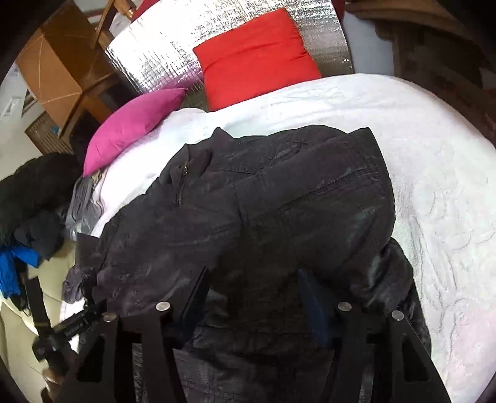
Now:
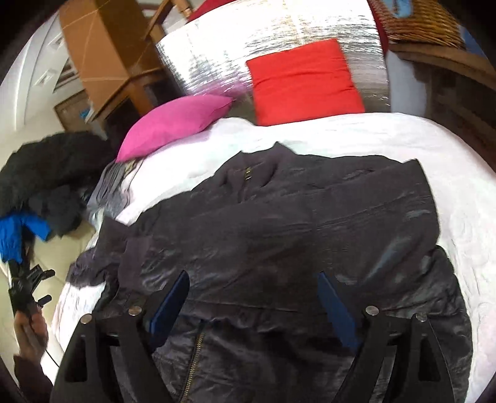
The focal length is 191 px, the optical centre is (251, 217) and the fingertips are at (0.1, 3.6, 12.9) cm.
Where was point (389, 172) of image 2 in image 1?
[326, 143]
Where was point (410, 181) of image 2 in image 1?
[356, 153]
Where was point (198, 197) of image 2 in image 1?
[147, 201]
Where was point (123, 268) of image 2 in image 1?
[98, 282]
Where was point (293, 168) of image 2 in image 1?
[226, 155]
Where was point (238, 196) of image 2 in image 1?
[176, 196]
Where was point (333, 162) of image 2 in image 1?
[267, 141]
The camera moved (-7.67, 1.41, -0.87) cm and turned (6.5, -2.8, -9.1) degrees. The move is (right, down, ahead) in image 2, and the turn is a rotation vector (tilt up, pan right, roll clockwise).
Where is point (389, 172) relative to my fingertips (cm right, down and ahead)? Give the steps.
Match in image 1: (326, 143)
Lens distortion: too large to triangulate
Depth by eye: about 19.6 cm
Right of the camera: about 18.1 cm
Down from the camera: about -5.9 cm
Offset = (right, down, depth) - fingertips = (18.1, -5.9, 19.6) - (0.1, 3.6, 12.9) = (18.0, -9.5, 6.7) cm
Between the fingers? no
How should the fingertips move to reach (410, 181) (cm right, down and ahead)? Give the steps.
Match in image 1: (356, 153)
Lens distortion: too large to triangulate
Depth by eye: about 17.0 cm
Right of the camera: about 19.6 cm
Down from the camera: about -4.5 cm
Offset = (right, down, depth) - fingertips = (19.6, -4.5, 17.0) - (0.1, 3.6, 12.9) = (19.5, -8.1, 4.1) cm
Between the fingers? no
